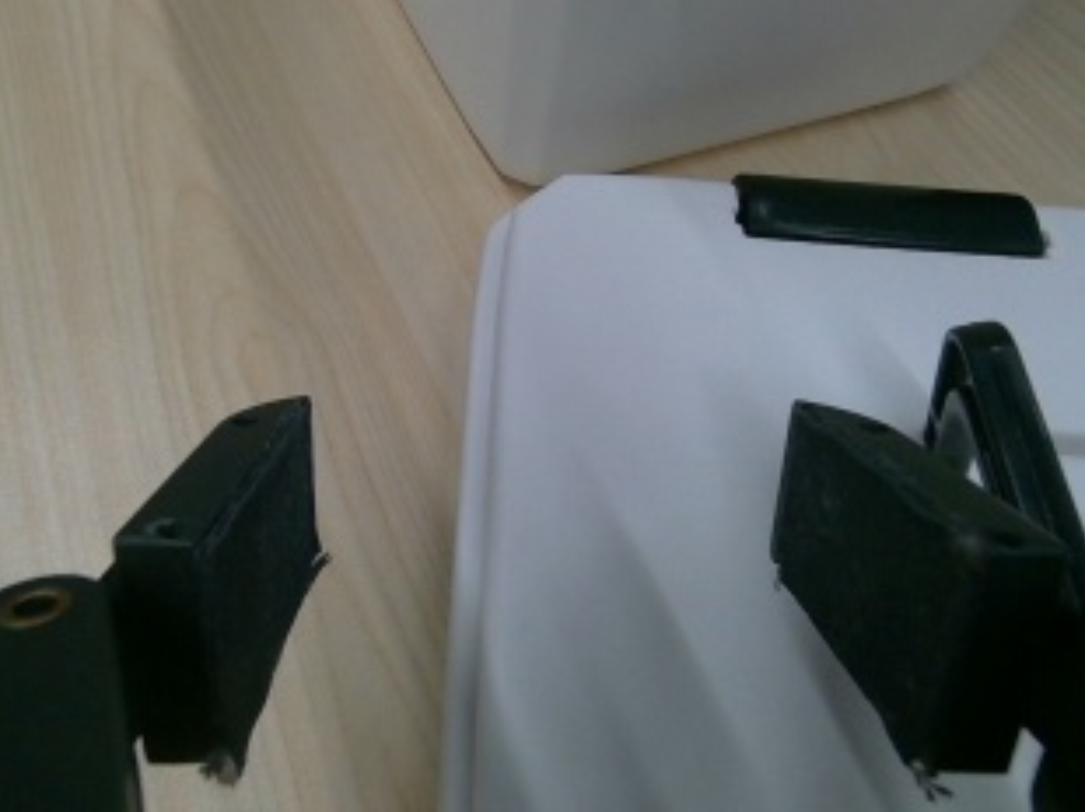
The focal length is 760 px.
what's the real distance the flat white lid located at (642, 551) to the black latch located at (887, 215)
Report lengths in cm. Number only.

9.8

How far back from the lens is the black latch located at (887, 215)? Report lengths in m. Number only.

0.167

